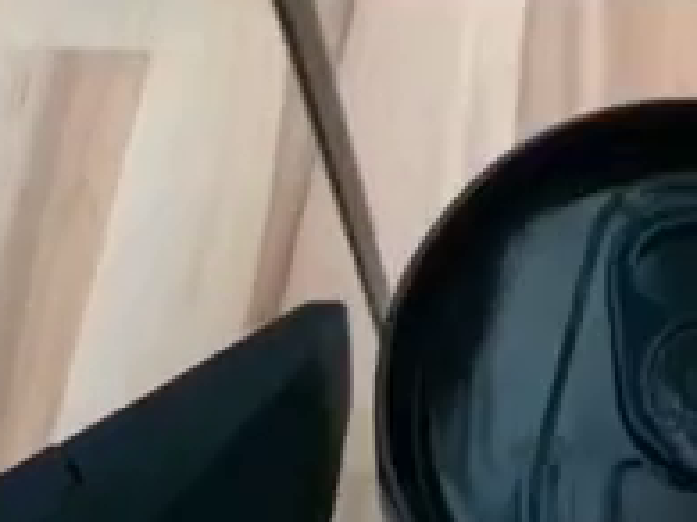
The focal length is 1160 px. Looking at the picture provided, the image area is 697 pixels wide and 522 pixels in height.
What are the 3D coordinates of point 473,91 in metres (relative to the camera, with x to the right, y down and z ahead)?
(0.038, -0.051, 0.346)

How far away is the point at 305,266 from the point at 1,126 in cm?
10.6

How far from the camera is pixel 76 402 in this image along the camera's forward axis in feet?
1.059

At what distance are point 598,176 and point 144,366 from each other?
23.4cm

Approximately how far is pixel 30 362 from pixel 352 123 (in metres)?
0.108

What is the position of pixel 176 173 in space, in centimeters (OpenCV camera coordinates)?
(-4.8, -2.6, 34.9)

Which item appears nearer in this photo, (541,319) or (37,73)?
(541,319)

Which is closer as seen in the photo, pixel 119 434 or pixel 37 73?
pixel 119 434

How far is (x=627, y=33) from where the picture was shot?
34.7 cm

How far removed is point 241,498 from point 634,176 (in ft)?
0.149

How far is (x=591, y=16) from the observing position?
0.353 meters

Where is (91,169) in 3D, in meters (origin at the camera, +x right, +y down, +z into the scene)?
(-0.072, -0.027, 0.354)

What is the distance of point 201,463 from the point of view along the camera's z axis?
78 millimetres

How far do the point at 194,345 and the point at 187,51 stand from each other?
0.098 meters

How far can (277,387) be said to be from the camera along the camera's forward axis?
89 millimetres

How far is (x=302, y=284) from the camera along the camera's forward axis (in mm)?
327

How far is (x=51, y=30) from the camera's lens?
379 mm

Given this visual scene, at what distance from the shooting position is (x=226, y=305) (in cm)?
32.8

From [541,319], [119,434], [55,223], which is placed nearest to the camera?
[119,434]

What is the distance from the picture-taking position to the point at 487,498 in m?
0.099

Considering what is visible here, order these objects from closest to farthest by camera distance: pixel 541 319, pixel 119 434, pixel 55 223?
pixel 119 434 < pixel 541 319 < pixel 55 223

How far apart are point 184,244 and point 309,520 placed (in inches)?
9.66

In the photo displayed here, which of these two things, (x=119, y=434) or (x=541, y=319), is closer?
(x=119, y=434)
